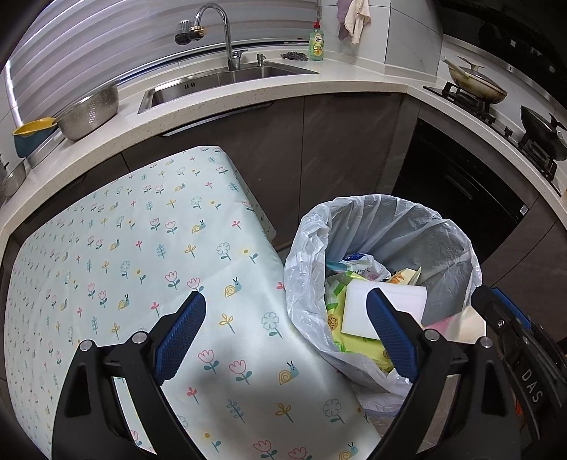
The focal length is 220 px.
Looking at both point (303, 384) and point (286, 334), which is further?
point (286, 334)

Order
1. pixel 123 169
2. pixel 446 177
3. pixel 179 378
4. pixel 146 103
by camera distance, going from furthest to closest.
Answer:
pixel 446 177
pixel 146 103
pixel 123 169
pixel 179 378

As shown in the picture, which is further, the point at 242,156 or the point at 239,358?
the point at 242,156

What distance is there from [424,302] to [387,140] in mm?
881

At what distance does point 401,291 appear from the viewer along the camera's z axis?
0.740ft

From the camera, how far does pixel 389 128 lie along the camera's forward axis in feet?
2.648

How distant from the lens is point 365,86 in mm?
577

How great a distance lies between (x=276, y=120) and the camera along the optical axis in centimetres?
55.2

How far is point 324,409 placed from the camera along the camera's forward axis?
0.133 m

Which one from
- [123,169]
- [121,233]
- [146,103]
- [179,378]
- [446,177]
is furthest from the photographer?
[446,177]

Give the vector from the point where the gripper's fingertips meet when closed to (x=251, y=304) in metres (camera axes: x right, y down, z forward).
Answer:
(-0.030, 0.036, 0.066)

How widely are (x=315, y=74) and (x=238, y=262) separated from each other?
66.0 centimetres

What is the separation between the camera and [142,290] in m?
0.203

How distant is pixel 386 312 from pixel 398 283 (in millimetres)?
249

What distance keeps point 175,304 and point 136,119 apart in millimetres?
475

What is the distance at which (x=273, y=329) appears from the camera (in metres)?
0.181

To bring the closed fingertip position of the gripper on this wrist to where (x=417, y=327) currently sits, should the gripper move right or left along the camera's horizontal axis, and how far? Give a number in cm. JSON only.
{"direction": "right", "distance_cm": 5.6}

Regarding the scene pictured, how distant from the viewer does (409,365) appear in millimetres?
60

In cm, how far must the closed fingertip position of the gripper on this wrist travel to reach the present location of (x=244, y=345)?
8.7

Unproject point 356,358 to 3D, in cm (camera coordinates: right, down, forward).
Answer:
(5.7, 10.2, 14.5)

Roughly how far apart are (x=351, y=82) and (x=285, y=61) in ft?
1.539

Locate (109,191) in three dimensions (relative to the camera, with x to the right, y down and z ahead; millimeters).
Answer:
(-345, -76, 324)

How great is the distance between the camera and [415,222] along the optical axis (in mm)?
283

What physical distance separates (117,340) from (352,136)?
2.851 ft

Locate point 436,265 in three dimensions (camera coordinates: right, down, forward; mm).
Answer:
(240, 57, 280)

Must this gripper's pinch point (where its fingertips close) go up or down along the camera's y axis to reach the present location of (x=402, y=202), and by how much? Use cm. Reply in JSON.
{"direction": "up", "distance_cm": 7.4}
